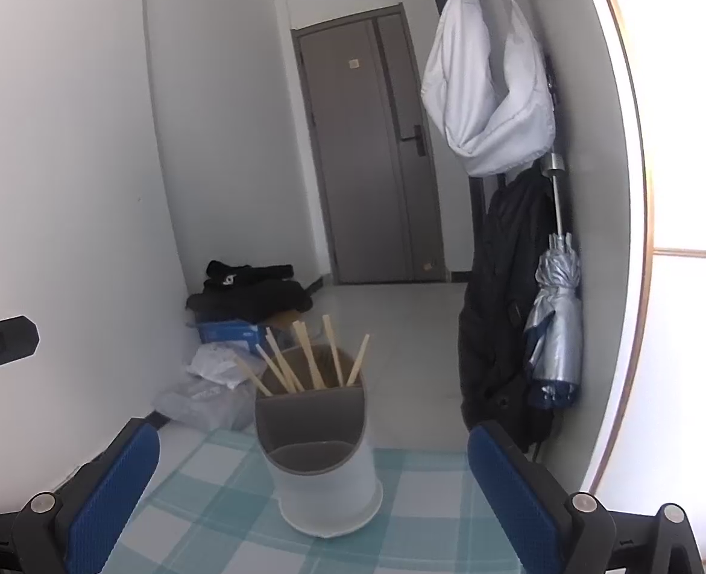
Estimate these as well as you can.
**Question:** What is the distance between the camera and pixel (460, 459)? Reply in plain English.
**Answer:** Roughly 40.7 cm from the viewpoint.

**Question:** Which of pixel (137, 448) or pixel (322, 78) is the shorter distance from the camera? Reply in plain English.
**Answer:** That would be pixel (137, 448).

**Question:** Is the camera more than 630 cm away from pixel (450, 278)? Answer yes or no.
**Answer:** No

